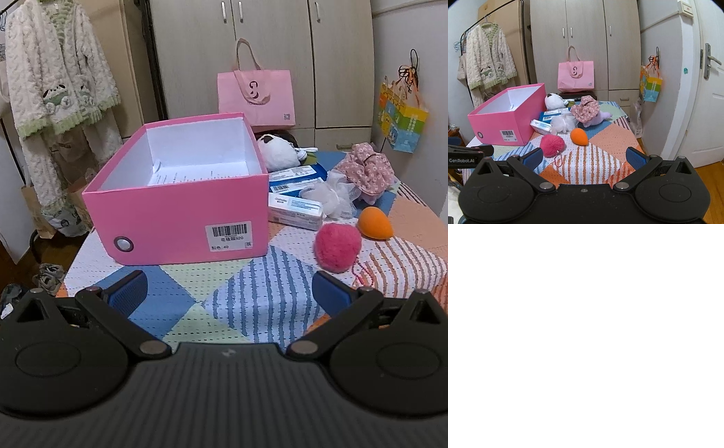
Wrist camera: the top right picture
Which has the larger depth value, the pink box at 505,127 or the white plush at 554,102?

white plush

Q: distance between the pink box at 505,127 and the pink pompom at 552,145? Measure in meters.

0.141

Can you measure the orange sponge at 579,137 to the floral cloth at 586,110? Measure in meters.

0.080

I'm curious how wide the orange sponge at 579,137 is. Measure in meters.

0.044

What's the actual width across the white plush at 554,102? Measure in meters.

0.067

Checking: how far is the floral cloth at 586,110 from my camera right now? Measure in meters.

0.354

